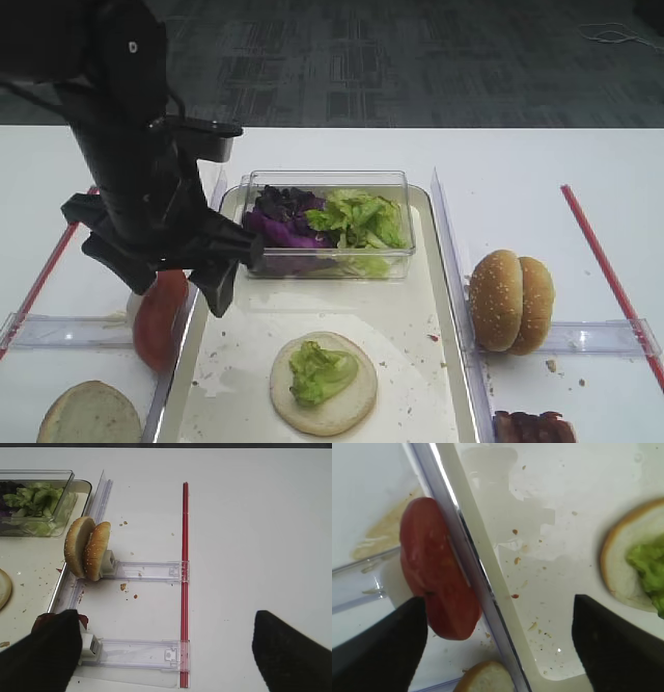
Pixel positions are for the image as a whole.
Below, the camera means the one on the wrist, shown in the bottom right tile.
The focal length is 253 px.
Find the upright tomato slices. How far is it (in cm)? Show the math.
Position in the image: (436, 577)
Edge pixels: (407, 507), (462, 640)
Span in the image = sqrt((462 - 407)**2 + (640 - 507)**2) = 144 px
Real span ~ 8.7 cm
Depth = focal length * real span / span in the image = 253 * 8.7 / 144 = 15.3 cm
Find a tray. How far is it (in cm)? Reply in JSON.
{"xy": [539, 547], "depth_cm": 19.5}
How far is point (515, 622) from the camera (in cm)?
21.6
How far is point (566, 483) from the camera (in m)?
0.18
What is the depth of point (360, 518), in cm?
18.6
